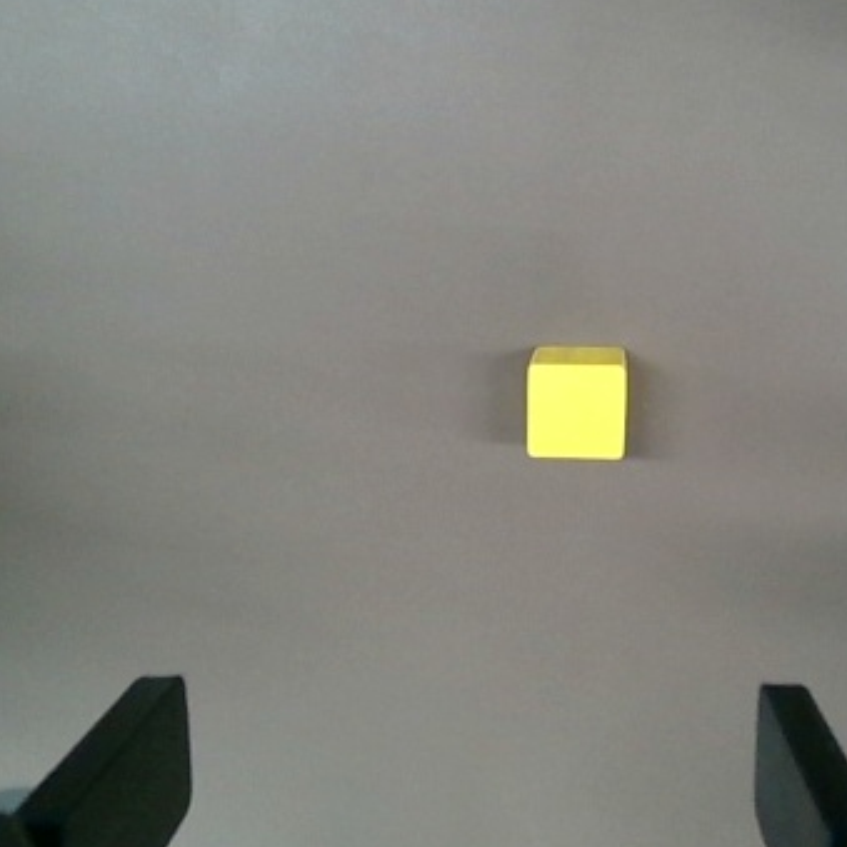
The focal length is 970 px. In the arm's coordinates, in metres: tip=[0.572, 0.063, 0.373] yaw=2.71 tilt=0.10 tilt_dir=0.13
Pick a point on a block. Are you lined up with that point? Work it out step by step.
Block: at (575, 383)
Where the gripper would land: (574, 365)
Error right in the picture ≈ 0.000 m
Error up in the picture ≈ -0.010 m
Picture right, in the arm's axes = (cos(yaw), sin(yaw)) = (cos(2.71), sin(2.71)) = (-0.908, 0.418)
Picture up, in the arm's axes = (-sin(yaw), cos(yaw)) = (-0.418, -0.908)
Move = error right × picture right + error up × picture up = 0.000 × (-0.908, 0.418) + (-0.010) × (-0.418, -0.908) = (0.004, 0.009) m
Goal = tip + move = (0.572, 0.063) + (0.004, 0.009) = (0.576, 0.072) m
Distance to move = √(0.004² + 0.009²) = 0.010 m
Lined up (within 0.02 m)? 0.010 < 0.02, so yes
